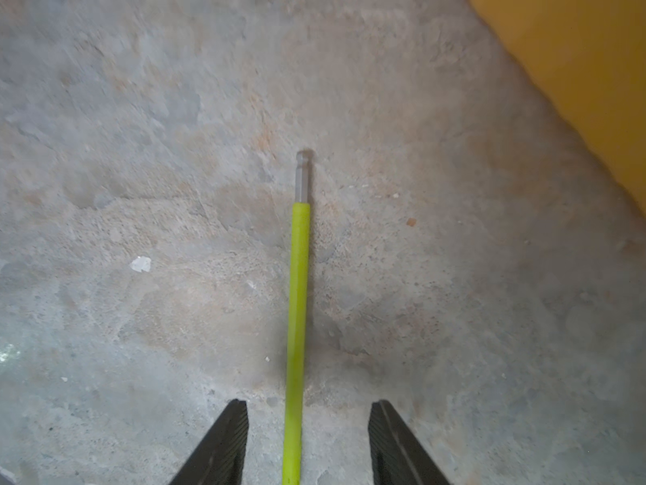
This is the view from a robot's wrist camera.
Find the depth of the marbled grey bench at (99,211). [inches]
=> Estimated at 4.6 inches.
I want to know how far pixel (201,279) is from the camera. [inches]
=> 4.6 inches from the camera.
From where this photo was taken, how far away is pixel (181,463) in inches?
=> Close to 4.9 inches.
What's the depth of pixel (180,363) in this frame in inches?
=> 4.8 inches.
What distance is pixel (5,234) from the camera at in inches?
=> I'd estimate 4.6 inches.
